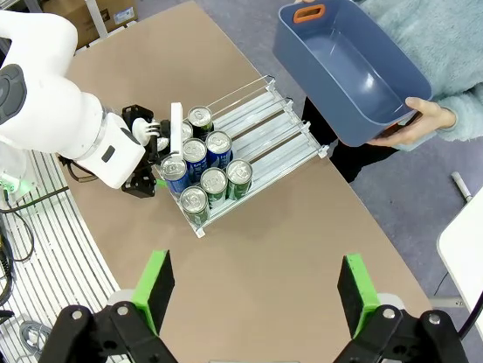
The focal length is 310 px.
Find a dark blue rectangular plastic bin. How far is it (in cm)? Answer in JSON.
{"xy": [351, 70], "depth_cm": 61.4}
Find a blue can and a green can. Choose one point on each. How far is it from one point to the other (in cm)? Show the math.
Blue can: pixel (219, 143), depth ≈ 61.8 cm
Green can: pixel (238, 171), depth ≈ 60.4 cm
Gap across the image ≈ 6.8 cm
Depth gap = 61.8 − 60.4 = 1.4 cm
Distance = √(gap across the image² + depth gap²) = √(6.8² + 1.4²) = 6.9 cm
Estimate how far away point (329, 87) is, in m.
0.494
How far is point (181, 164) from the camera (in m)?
0.594
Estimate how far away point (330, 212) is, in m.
0.737
